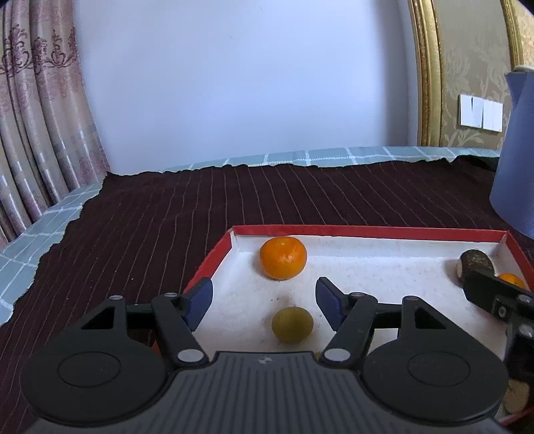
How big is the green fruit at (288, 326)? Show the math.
Physical span ~ 3.0 cm
Opposite edges: (276, 337), (308, 311)
Span in the image = sqrt((308 - 276)**2 + (337 - 311)**2) = 41 px
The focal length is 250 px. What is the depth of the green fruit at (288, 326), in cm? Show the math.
Depth = focal length * physical span / span in the image = 250 * 3.0 / 41 = 18.3 cm
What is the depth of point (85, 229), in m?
0.382
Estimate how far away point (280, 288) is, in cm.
22.4
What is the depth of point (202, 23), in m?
0.585
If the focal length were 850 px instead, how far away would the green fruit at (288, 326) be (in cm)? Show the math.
Depth = focal length * physical span / span in the image = 850 * 3.0 / 41 = 62.2 cm
